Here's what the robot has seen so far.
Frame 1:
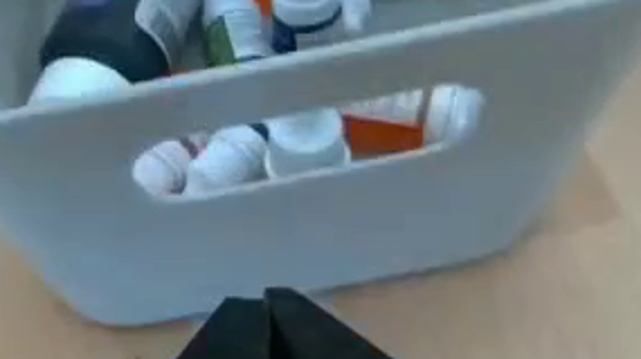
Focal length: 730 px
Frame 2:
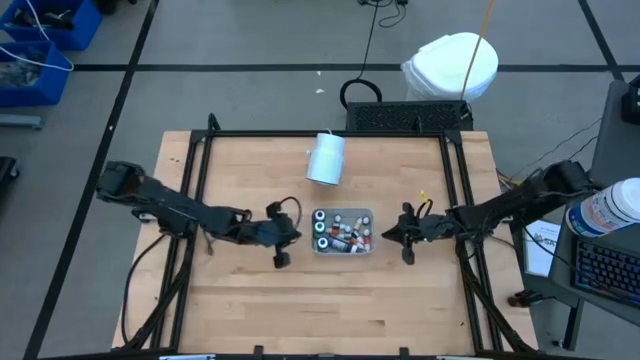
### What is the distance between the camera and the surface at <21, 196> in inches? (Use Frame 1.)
4.6 in

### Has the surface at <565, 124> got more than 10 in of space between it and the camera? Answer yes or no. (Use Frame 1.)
No

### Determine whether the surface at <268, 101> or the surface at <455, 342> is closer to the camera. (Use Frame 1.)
The surface at <268, 101>

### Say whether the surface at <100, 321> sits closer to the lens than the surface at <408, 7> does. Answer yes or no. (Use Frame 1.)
Yes

